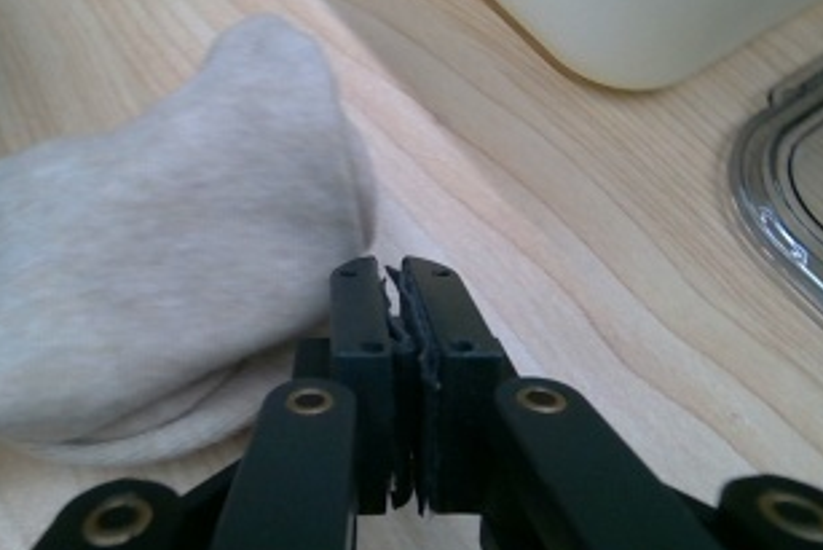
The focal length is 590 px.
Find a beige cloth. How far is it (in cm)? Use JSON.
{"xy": [132, 248], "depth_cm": 7.9}
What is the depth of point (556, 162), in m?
0.144
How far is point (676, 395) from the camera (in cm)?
12.0
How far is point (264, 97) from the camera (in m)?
0.083
